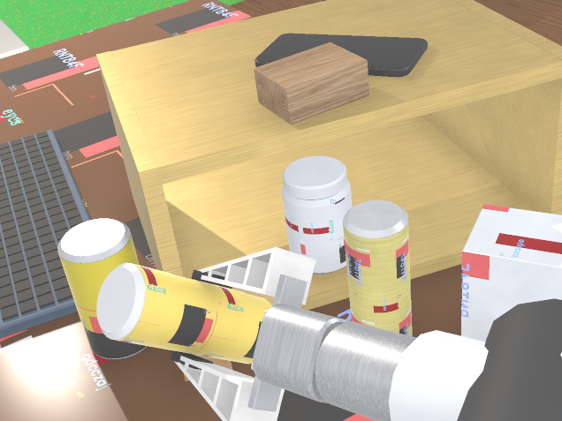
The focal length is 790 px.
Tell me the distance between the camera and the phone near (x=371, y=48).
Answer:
about 77.0 cm
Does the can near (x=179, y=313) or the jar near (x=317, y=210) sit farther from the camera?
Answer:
the jar
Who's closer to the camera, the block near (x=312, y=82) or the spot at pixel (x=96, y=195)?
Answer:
the block near (x=312, y=82)
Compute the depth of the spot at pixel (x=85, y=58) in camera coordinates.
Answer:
about 141.6 cm
